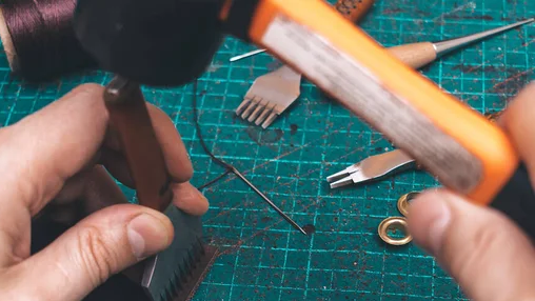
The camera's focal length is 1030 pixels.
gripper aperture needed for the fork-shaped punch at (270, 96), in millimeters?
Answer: 19 mm
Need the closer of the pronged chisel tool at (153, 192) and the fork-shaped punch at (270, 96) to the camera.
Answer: The pronged chisel tool is nearer.
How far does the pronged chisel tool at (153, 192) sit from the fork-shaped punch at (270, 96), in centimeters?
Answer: Estimated: 10.5 cm.
